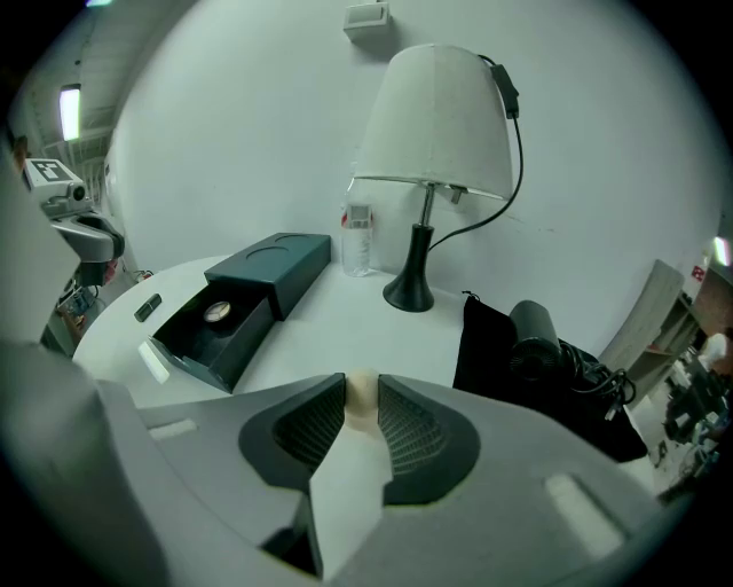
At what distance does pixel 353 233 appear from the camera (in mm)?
324

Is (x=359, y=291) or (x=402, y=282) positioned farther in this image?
(x=359, y=291)

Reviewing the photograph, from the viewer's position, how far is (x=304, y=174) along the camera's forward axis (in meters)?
0.348

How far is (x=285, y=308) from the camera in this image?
9.87 inches

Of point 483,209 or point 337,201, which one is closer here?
point 483,209

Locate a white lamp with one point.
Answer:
(436, 126)

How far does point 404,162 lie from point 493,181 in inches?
3.35

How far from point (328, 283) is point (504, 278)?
390mm

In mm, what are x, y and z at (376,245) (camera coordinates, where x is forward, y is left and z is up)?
(386, -33, 97)

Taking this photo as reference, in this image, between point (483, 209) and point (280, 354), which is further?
point (483, 209)

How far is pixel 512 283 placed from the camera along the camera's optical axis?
32.3 centimetres

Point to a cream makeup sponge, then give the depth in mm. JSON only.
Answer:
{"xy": [361, 400], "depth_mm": 105}

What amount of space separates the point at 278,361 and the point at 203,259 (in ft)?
1.659

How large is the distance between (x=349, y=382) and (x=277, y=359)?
128 millimetres

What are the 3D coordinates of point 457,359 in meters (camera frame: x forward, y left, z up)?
(0.202, -0.126, -0.094)

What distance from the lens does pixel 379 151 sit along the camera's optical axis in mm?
150

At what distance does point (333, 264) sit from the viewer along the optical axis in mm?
426

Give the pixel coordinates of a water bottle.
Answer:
(359,239)

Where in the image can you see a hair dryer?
(540, 344)

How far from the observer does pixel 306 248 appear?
0.325 metres

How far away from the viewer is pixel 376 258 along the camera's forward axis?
398mm
